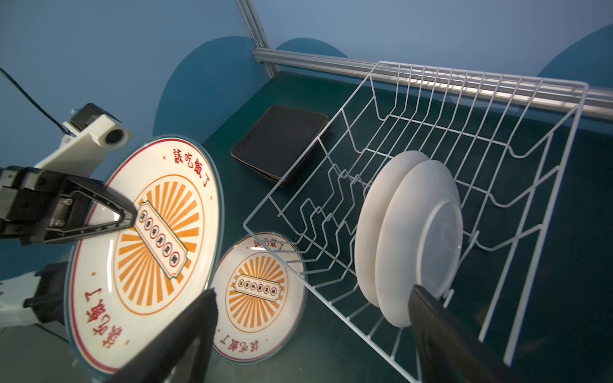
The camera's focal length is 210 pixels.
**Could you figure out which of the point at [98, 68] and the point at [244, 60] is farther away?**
point at [244, 60]

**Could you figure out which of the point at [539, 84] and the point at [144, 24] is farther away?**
point at [144, 24]

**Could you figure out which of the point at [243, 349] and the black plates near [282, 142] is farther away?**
black plates near [282, 142]

